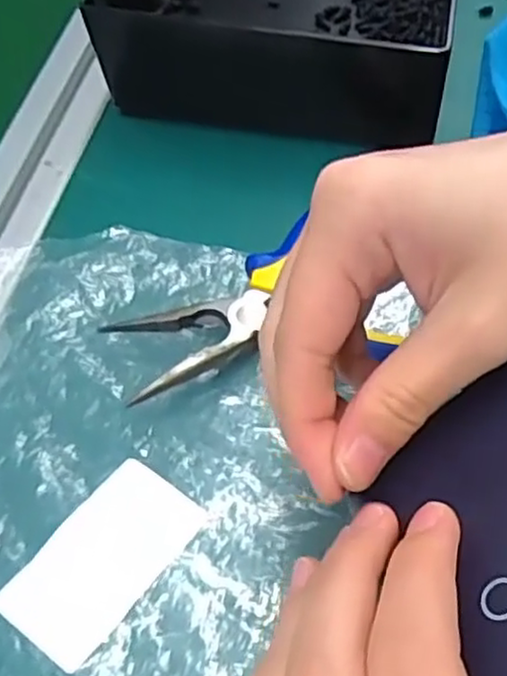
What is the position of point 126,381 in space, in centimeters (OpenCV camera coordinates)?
(-5.0, 1.9, 29.3)

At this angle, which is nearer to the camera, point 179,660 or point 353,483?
point 353,483

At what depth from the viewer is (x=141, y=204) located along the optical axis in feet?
1.19

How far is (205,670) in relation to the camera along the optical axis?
0.23 metres

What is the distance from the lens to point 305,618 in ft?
0.47

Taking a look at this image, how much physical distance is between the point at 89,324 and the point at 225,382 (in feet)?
0.21

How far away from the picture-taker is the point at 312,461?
0.574 feet

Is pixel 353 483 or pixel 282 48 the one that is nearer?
pixel 353 483

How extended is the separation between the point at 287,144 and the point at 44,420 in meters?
0.18

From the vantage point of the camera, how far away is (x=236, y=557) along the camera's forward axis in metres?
0.25

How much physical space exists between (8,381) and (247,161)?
0.16 meters

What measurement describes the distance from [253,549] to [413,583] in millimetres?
123

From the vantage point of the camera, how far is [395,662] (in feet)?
0.41

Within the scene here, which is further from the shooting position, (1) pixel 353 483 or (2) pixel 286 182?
(2) pixel 286 182

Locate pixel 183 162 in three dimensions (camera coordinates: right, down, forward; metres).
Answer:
(-0.033, -0.085, 0.369)

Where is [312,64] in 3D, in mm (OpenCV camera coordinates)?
(28, -118, 321)

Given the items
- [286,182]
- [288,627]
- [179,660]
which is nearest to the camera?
[288,627]

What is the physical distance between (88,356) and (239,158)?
0.426ft

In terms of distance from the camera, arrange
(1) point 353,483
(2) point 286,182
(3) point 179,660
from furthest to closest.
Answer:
(2) point 286,182, (3) point 179,660, (1) point 353,483

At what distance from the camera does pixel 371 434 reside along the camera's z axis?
0.17 meters

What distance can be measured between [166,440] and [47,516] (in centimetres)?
5.1

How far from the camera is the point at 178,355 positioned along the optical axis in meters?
0.30

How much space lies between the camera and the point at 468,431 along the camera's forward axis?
6.60 inches
